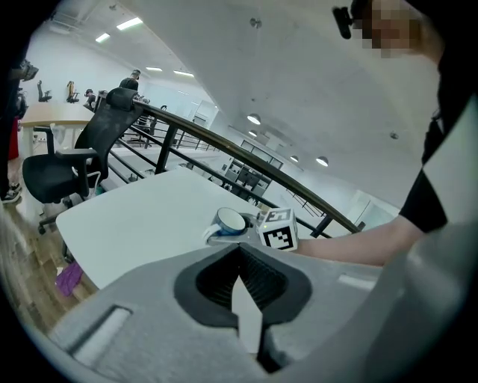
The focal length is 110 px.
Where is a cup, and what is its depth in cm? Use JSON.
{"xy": [228, 222], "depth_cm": 25.2}
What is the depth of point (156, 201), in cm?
29.3
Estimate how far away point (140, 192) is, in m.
0.280
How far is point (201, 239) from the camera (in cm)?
28.1
